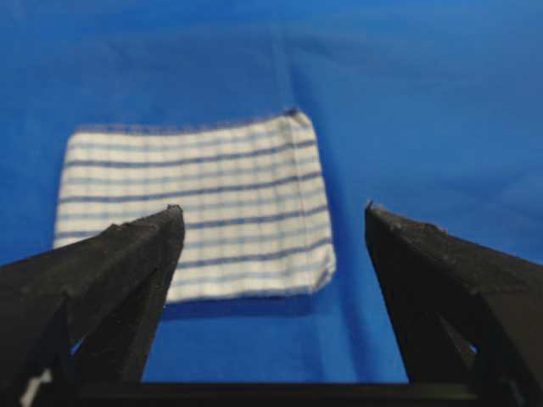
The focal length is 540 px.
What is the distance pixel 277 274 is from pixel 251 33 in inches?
8.54

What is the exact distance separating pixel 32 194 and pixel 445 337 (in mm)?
347

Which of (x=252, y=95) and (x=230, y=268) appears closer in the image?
(x=230, y=268)

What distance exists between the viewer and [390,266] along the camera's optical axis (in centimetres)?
13.3

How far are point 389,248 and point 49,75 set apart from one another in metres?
0.389

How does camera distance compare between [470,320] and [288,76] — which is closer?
[470,320]

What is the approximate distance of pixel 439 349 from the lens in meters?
0.114

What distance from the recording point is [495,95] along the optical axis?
16.17 inches

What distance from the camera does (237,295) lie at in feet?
1.111

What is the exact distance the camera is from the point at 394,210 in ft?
1.211

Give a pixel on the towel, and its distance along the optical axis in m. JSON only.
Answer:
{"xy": [196, 213], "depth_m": 0.371}

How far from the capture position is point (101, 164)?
38.7 cm

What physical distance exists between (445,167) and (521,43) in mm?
139

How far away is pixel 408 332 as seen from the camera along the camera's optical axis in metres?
0.130

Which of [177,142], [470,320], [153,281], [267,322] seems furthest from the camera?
[177,142]

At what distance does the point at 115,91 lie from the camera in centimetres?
43.0

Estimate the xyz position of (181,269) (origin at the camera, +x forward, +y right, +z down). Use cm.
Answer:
(35.2, -5.3, 4.5)

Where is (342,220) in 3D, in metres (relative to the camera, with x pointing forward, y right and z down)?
(0.368, 0.054, 0.014)
